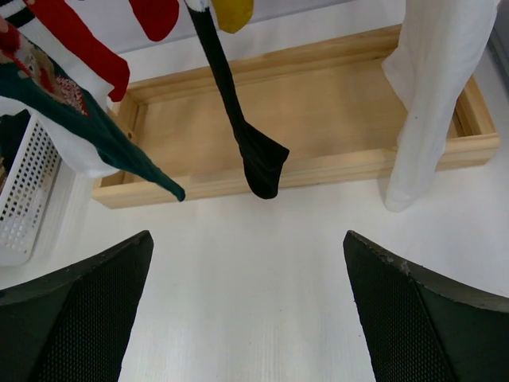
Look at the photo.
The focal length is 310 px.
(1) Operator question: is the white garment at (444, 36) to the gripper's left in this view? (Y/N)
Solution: N.
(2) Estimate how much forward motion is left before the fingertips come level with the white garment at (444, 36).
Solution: 13.9 cm.
